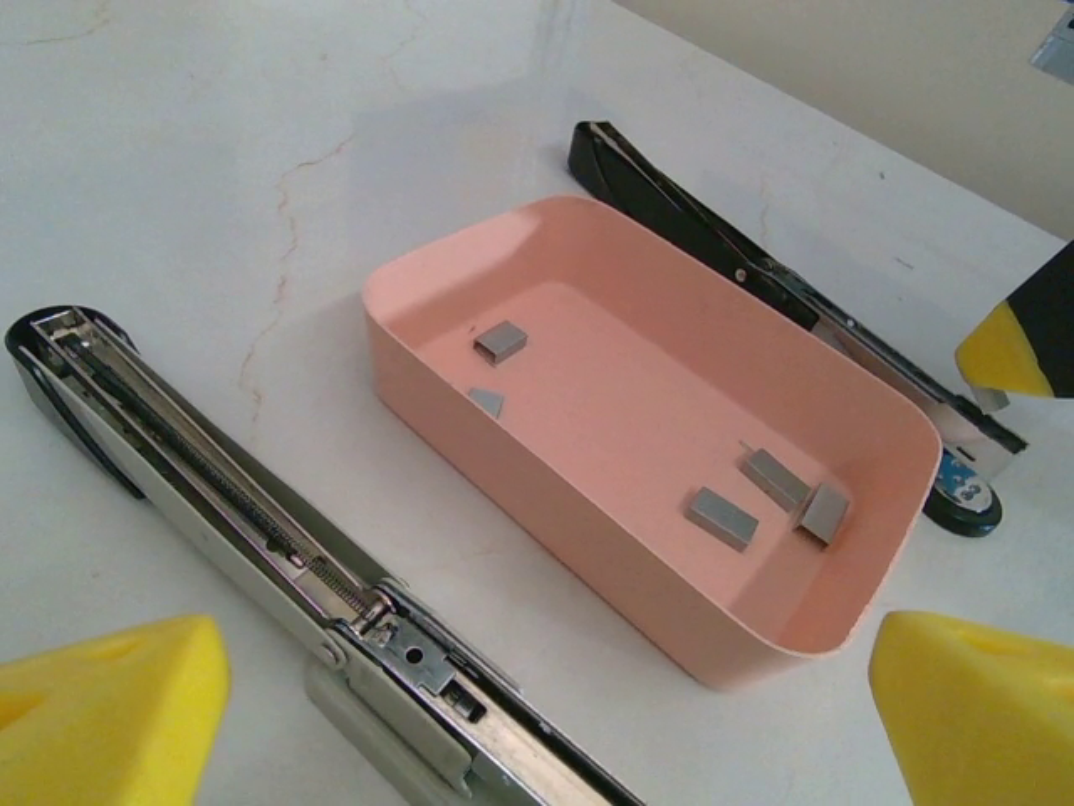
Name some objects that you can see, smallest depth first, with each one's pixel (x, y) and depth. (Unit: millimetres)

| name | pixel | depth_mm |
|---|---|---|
| open silver stapler | [440, 721] | 147 |
| silver staple block | [712, 512] | 231 |
| silver staple block | [823, 516] | 242 |
| silver staple block | [490, 402] | 244 |
| silver staple block | [772, 477] | 249 |
| silver staple block | [504, 340] | 267 |
| pink plastic box | [606, 388] | 269 |

